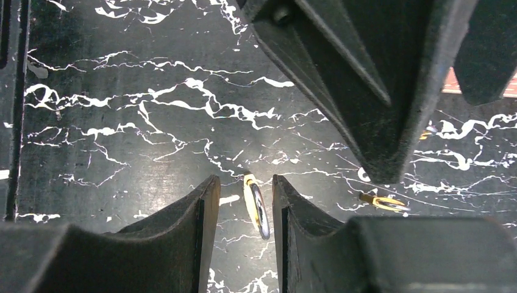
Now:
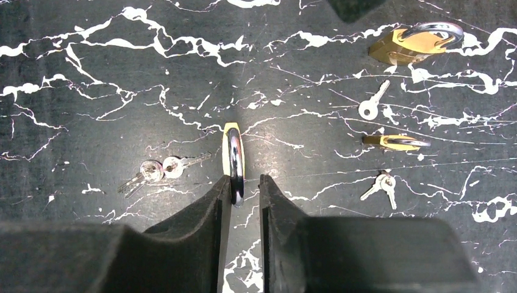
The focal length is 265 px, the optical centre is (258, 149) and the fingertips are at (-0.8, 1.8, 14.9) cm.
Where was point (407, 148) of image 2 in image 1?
[394, 209]
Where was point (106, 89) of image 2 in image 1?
[165, 137]
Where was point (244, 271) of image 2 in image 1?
out of view
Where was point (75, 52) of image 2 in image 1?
[145, 108]
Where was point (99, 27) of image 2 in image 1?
[166, 91]
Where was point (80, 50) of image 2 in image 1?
[149, 106]
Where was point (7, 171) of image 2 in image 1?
[79, 194]
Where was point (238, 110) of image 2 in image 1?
[264, 164]
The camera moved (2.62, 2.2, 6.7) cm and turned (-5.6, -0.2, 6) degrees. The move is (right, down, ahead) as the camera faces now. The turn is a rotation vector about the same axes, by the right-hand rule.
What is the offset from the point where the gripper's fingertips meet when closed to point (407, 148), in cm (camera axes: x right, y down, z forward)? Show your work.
Match in image 1: (394, 209)
Lens distortion: small
With the camera's turn undone = (394, 209) rotated by (5.6, 0.2, -6) degrees = (397, 168)
Shift in y = 168 - 148 = 20 px
Pixels from centre = 168 - 149 = 19 px
Depth = (focal length · move down - pixels from centre · move ahead) / shift = (265 · 2.2 - 19 · 6.7) / 20 = (583 - 127.3) / 20 = 455.7 / 20 = 22.8 cm
Right of the camera = (x - centre x) · depth / focal length = (407 - 258) · 22.8 / 265 = 12.8 cm
Down from the camera = (y - centre y) · depth / focal length = (148 - 149) · 22.8 / 265 = -0.1 cm
From the fingertips = (right, down, depth) - fingertips = (12.8, -0.1, 22.8) - (-0.8, 1.8, 14.9) = (13.6, -1.9, 7.9) cm
Would closing now pinch that exact spot? no
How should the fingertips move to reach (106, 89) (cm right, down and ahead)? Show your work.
Match in image 1: (165, 137)
Lens distortion: small
With the camera's turn undone = (165, 137) rotated by (5.6, 0.2, -6) degrees = (163, 121)
Shift in x = 163 - 106 = 57 px
Pixels from centre = 163 - 258 = -95 px
Depth = (focal length · move right - pixels from centre · move ahead) / shift = (265 · 2.62 - (-95) · 6.7) / 57 = (694.3 - (-636.5)) / 57 = 1330.8 / 57 = 23.3 cm
Right of the camera = (x - centre x) · depth / focal length = (106 - 258) · 23.3 / 265 = -13.4 cm
Down from the camera = (y - centre y) · depth / focal length = (89 - 149) · 23.3 / 265 = -5.3 cm
From the fingertips = (right, down, depth) - fingertips = (-13.4, -5.3, 23.3) - (-0.8, 1.8, 14.9) = (-12.6, -7.1, 8.4) cm
Would closing now pinch that exact spot? no
